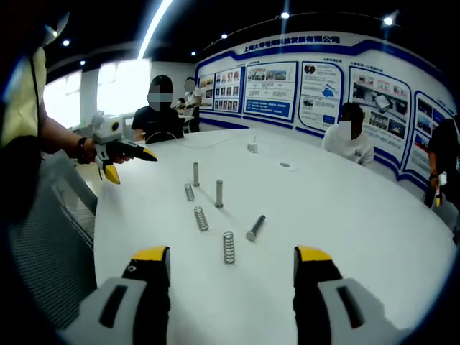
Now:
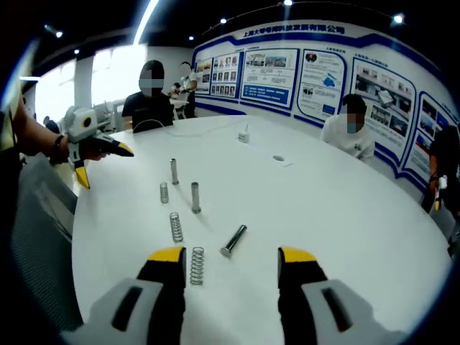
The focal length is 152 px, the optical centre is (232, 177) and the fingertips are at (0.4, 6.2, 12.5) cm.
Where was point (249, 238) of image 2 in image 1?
[268, 227]
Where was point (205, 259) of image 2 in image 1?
[234, 241]
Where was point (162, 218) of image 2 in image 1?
[188, 213]
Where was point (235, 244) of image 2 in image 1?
[257, 229]
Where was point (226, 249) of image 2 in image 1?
[251, 233]
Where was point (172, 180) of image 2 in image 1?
[194, 182]
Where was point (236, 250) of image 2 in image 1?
[258, 235]
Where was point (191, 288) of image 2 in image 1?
[223, 267]
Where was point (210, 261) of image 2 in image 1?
[237, 244]
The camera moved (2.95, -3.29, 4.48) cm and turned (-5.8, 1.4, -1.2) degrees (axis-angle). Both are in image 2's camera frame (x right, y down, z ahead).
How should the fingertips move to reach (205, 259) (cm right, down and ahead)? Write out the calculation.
Match in image 1: (234, 241)
Lens distortion: too large to triangulate
Estimated depth ≈ 18.4 cm
Right of the camera ≈ -3.7 cm
Down from the camera ≈ 11.1 cm
Offset = (right, down, depth) − fingertips = (-3.7, 11.1, 18.4) − (0.4, 6.2, 12.5) = (-4.1, 4.9, 5.9) cm
If I closed now, would that point be between the fingertips? no
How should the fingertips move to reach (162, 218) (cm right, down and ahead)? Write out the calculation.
Match in image 1: (188, 213)
Lens distortion: too large to triangulate
Estimated depth ≈ 23.2 cm
Right of the camera ≈ -12.1 cm
Down from the camera ≈ 7.0 cm
Offset = (right, down, depth) − fingertips = (-12.1, 7.0, 23.2) − (0.4, 6.2, 12.5) = (-12.5, 0.8, 10.7) cm
If I closed now, would that point be between the fingertips? no
